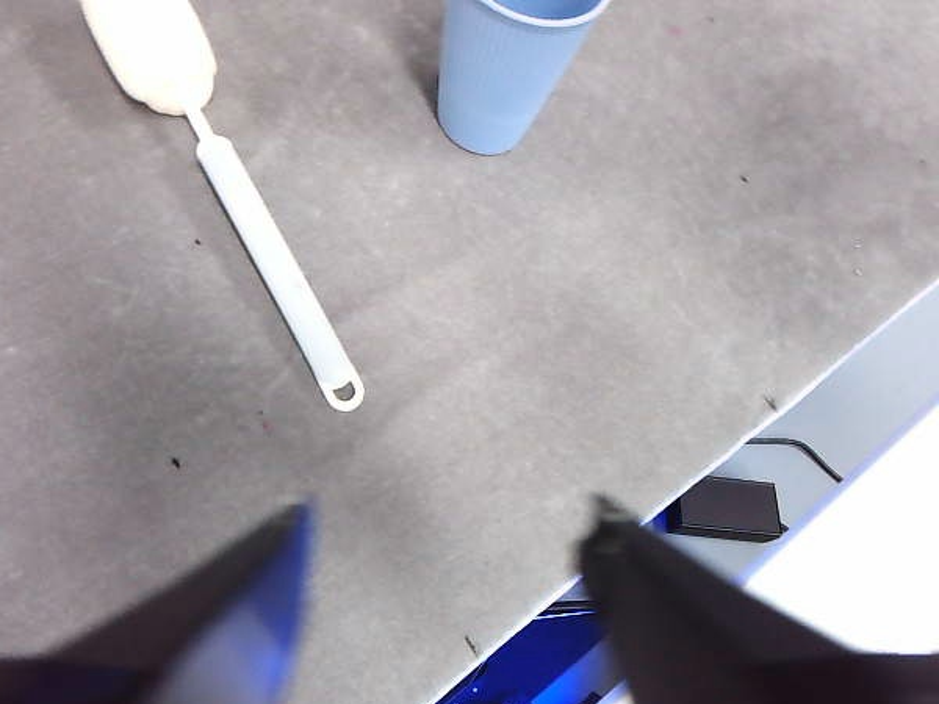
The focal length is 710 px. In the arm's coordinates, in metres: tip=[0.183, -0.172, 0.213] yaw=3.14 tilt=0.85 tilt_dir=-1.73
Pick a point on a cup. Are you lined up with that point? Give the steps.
Cup: at (509, 50)
Where the gripper would land if lowered vertically: (370, 648)
Error right in the picture ≈ 0.047 m
Error up in the picture ≈ 0.259 m
Picture right, in the arm's axes = (cos(yaw), sin(yaw)) = (cos(3.14), sin(3.14)) = (-1.000, 0.002)
Picture up, in the arm's axes = (-sin(yaw), cos(yaw)) = (-0.002, -1.000)
Move = error right · picture right + error up · picture up = 0.047 · (-1.000, 0.002) + 0.259 · (-0.002, -1.000) = (-0.048, -0.259) m
Goal = tip + move = (0.183, -0.172) + (-0.048, -0.259) = (0.135, -0.431) m
Distance to move = √((-0.048)² + (-0.259)²) = 0.263 m
Lined up (within 0.02 m)? 0.263 ≥ 0.02, so no
